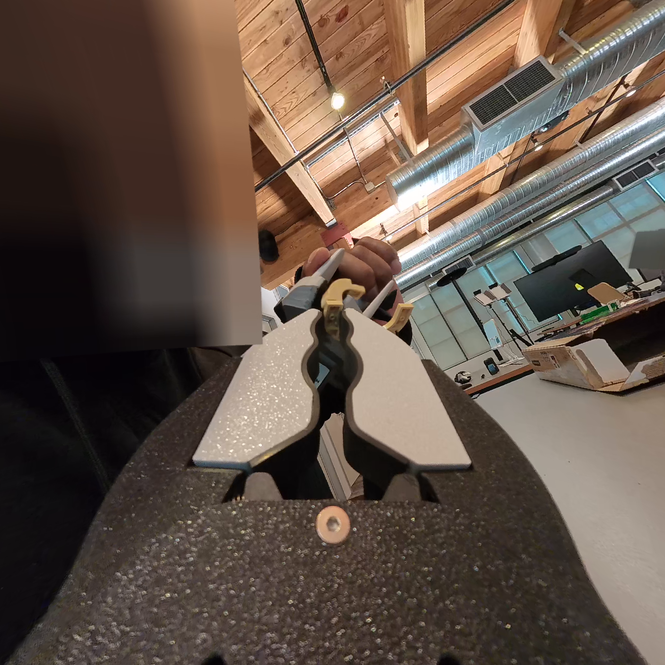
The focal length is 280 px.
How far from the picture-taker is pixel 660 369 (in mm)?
326

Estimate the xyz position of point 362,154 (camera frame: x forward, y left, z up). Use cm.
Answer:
(324.4, -35.2, 206.8)

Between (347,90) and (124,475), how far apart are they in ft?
10.798

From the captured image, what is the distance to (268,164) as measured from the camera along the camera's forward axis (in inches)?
111.56

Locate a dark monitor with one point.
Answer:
(572, 283)

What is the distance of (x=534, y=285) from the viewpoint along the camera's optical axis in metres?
4.878

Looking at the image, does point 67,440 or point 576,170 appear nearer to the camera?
point 67,440

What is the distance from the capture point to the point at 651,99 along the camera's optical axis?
395.4cm

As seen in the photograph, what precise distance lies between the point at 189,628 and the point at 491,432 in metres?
0.070

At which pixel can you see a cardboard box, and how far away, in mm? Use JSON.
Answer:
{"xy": [575, 363], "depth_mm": 423}

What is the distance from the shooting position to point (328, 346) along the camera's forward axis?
0.212m

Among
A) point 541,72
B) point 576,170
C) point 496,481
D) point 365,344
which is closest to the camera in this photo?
point 496,481

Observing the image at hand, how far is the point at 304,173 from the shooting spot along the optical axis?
2.727 m

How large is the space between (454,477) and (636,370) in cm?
43.3

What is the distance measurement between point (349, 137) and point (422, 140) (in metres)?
0.756

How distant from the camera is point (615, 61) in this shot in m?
2.309

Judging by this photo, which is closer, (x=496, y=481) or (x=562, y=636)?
(x=562, y=636)

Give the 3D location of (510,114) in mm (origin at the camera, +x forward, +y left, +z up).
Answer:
(2333, -1490, 1826)

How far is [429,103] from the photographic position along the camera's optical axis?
2.967 meters
